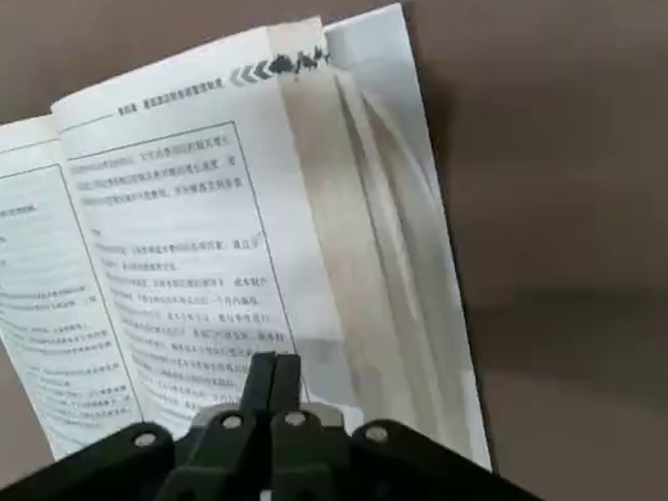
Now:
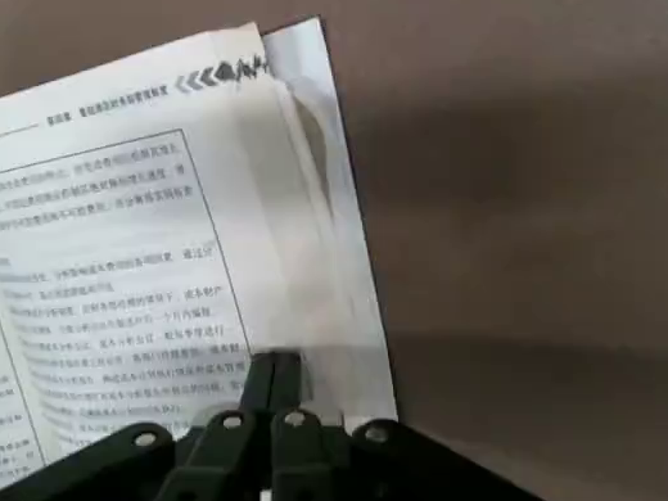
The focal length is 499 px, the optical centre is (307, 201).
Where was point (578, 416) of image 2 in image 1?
[634, 359]
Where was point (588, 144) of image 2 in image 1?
[650, 115]
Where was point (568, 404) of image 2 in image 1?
[625, 347]
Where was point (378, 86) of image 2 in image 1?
[453, 66]
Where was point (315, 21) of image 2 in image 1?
[395, 6]
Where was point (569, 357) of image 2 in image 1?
[627, 306]
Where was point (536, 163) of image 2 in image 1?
[600, 133]
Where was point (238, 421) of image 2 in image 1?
on the gripper
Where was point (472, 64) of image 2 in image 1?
[542, 45]
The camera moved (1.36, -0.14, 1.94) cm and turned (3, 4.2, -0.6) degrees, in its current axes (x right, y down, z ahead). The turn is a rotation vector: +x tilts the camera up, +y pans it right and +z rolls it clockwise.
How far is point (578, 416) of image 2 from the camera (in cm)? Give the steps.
Same point in image 1: (634, 359)
Lens distortion: small
With the camera's turn undone = (634, 359) rotated by (-3, -4.2, 0.6) degrees = (587, 384)
Shift in y = 384 - 416 = -32 px
Pixels from centre = 384 - 201 = 183 px
Depth = (focal length * move down - pixels from centre * move ahead) / shift = (499 * (-0.14) - 183 * 1.94) / (-32) = (-69.86 - 355.02) / (-32) = -424.88 / (-32) = 13.3 cm
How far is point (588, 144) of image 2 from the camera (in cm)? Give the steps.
Same point in image 1: (650, 115)
Lens distortion: small
With the camera's turn undone = (650, 115) rotated by (-3, -4.2, 0.6) degrees = (597, 148)
Shift in x = 597 - 588 = 9 px, too small to triangulate
Depth ~ 10.8 cm
